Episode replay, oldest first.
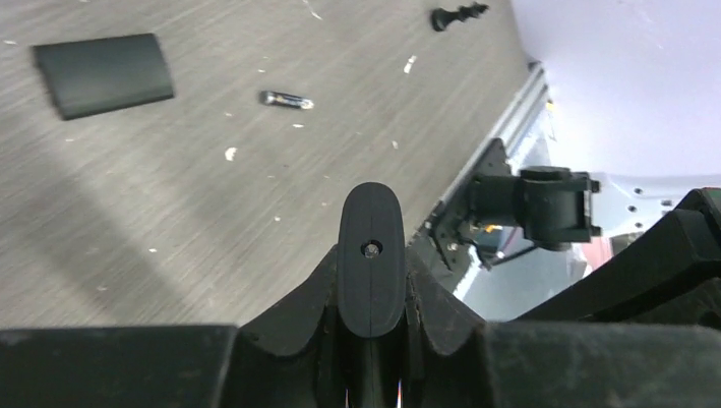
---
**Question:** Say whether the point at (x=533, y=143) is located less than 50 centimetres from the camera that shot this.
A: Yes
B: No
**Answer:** B

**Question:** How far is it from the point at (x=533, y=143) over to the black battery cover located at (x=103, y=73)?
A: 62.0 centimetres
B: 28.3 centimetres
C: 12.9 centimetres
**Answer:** A

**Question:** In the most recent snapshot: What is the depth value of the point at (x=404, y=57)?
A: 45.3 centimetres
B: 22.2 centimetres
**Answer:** A

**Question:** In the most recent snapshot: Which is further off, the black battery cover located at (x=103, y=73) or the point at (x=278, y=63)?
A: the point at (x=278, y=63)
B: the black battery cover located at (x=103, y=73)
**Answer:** A

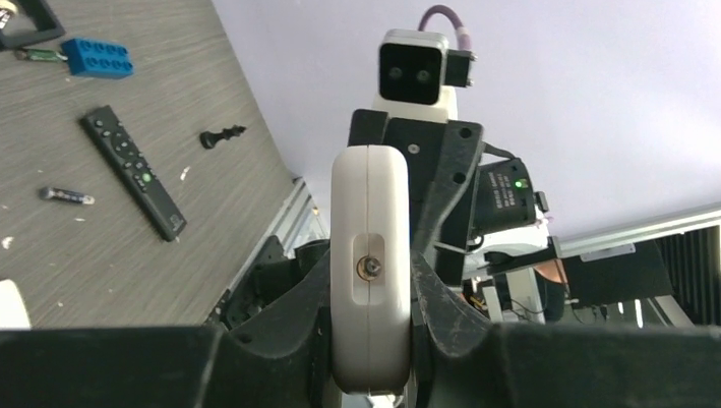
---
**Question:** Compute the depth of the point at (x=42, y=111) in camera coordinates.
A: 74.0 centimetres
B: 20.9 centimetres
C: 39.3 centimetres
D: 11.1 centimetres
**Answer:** C

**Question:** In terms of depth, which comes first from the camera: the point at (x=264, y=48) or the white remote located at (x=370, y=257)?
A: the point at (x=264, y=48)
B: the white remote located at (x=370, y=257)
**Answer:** B

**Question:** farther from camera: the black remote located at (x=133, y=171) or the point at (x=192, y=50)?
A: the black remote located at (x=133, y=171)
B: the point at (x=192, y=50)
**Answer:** B

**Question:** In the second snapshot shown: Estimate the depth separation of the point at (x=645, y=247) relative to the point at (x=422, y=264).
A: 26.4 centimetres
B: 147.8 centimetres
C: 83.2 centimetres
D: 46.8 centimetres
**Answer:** C

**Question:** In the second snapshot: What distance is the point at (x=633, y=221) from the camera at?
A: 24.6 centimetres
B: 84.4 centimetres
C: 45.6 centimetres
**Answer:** B

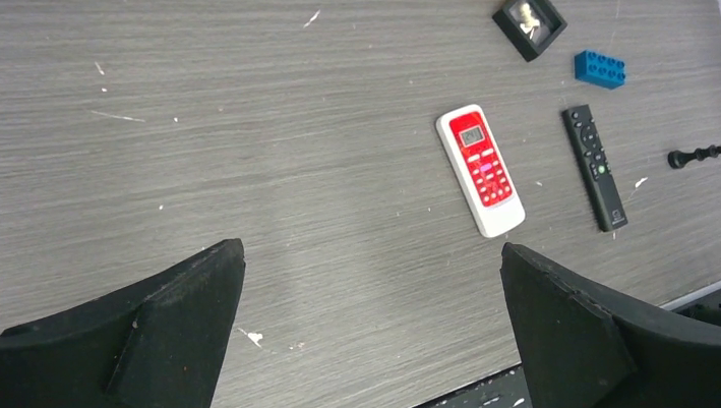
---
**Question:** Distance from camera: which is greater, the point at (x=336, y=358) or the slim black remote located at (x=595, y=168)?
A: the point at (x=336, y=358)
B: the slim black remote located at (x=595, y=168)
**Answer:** B

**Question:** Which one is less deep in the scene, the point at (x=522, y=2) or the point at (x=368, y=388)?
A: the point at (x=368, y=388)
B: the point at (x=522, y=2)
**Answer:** A

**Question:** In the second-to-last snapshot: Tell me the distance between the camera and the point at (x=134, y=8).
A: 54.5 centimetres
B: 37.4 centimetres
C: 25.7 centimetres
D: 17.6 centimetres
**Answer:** A

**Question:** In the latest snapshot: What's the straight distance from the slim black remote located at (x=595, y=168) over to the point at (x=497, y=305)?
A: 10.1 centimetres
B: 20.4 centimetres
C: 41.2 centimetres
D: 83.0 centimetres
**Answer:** B

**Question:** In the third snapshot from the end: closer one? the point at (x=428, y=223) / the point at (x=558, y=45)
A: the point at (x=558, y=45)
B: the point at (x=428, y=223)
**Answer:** B

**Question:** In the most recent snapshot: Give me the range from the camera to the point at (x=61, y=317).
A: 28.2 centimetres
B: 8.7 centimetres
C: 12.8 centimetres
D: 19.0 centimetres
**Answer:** B

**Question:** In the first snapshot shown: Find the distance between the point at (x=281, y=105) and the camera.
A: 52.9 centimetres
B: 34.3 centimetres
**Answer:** B

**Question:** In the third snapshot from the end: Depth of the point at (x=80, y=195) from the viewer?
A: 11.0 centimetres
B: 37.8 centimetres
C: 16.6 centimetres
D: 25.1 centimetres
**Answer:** D

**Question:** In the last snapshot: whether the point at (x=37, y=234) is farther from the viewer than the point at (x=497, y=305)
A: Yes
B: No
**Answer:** B

